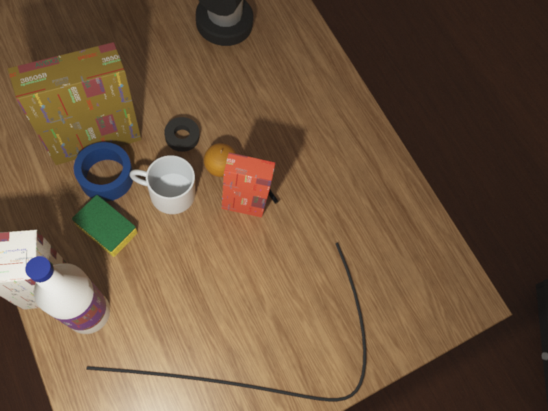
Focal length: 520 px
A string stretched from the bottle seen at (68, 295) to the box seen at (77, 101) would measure 34 cm.
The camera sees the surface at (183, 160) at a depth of 98 cm.
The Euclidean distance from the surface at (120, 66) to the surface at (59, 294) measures 38 cm.
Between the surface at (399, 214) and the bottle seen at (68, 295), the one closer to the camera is the bottle seen at (68, 295).
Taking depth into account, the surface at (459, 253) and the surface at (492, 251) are 115 cm apart.
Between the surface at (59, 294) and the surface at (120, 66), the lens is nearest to the surface at (59, 294).
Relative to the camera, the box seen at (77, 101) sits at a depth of 88 cm.
